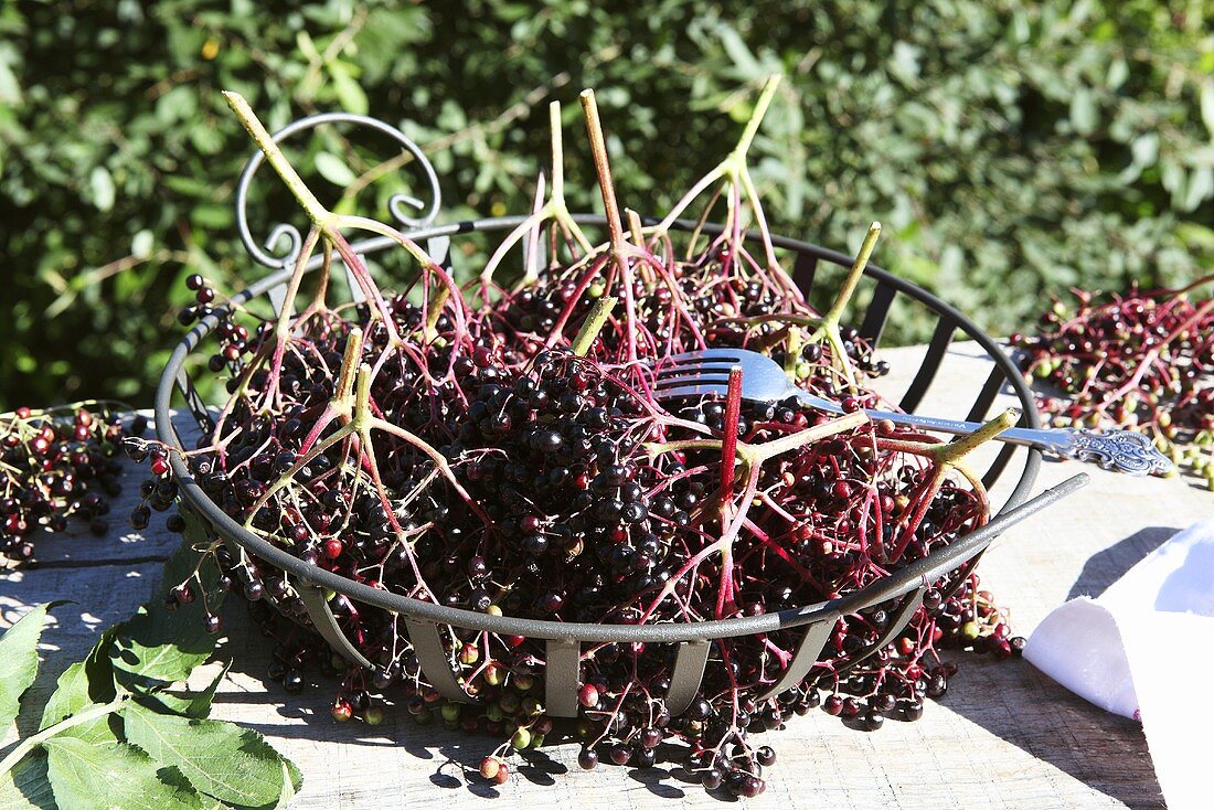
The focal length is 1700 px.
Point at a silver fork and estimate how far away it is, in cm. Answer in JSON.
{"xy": [781, 388], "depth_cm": 59.6}
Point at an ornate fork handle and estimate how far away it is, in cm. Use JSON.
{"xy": [1043, 439], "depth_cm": 57.5}
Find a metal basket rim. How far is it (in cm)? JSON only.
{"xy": [592, 629], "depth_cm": 51.5}
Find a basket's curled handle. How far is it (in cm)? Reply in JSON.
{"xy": [289, 234], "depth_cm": 70.2}
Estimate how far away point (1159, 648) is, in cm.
58.6
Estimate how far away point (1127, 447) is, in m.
0.579
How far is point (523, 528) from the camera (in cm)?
53.7
